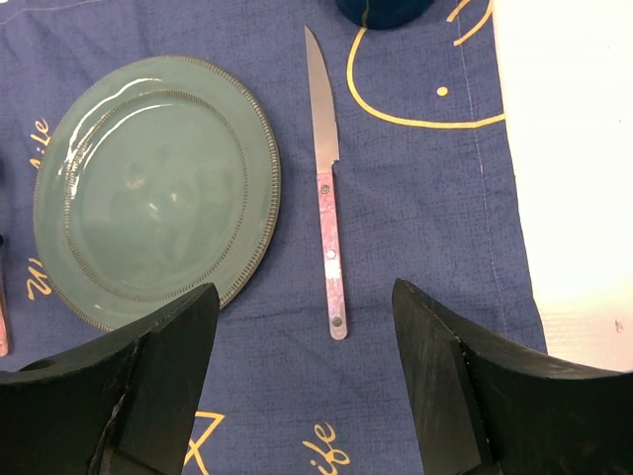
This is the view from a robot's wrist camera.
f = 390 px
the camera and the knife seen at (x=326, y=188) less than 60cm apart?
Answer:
Yes
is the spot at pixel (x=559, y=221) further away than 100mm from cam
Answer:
Yes
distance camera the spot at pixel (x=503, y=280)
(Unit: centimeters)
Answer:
24.1cm, roughly.
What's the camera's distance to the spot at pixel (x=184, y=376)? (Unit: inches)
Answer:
4.4in or so.
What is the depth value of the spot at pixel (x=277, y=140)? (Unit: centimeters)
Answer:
Estimated at 28.8cm.
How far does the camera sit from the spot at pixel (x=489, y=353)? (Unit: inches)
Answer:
I'd estimate 3.1in.
